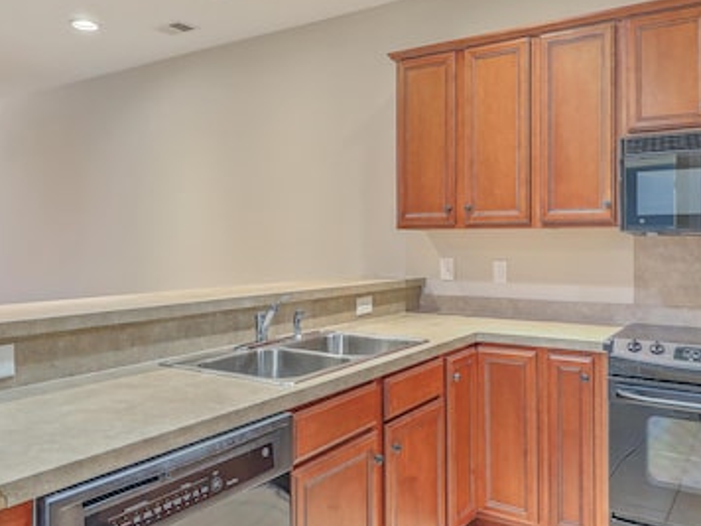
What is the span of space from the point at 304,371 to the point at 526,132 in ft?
4.80

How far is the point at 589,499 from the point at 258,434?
153 centimetres

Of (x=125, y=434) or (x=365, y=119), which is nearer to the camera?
(x=125, y=434)

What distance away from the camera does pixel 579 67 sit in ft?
8.88

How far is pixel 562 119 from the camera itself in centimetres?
276

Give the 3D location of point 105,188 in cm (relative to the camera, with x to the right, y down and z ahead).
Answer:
(-202, -63, 537)

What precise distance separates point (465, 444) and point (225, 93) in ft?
9.98

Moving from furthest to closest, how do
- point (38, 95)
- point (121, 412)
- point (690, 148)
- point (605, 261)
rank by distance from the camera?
1. point (38, 95)
2. point (605, 261)
3. point (690, 148)
4. point (121, 412)

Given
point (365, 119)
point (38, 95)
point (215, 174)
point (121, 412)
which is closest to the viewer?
point (121, 412)

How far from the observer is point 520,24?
3209 millimetres

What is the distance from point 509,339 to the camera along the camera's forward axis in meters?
2.70

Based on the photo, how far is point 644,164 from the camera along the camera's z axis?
2522mm

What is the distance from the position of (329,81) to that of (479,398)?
2231 millimetres

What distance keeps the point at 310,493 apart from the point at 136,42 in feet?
12.2

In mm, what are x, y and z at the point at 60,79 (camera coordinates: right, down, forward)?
(-2484, -1584, 5545)

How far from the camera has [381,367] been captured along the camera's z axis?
7.16ft

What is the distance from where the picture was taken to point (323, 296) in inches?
116

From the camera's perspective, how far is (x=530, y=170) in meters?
2.85

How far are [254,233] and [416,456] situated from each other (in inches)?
94.5

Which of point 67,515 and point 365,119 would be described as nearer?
point 67,515

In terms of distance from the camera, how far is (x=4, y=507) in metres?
1.19

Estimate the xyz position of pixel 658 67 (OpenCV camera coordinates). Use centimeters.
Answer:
(128, -81, 251)

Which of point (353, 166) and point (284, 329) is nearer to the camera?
point (284, 329)
